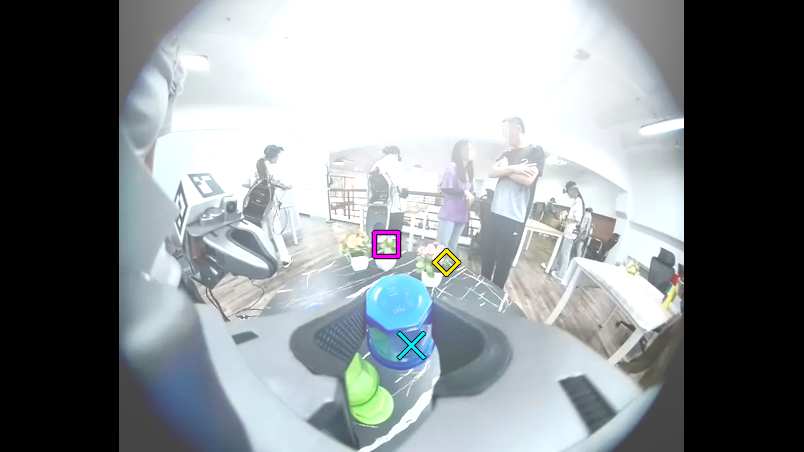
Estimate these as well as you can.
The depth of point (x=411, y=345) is 0.1m.
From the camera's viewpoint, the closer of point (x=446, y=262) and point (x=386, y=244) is point (x=446, y=262).
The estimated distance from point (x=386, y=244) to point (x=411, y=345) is 0.4m.
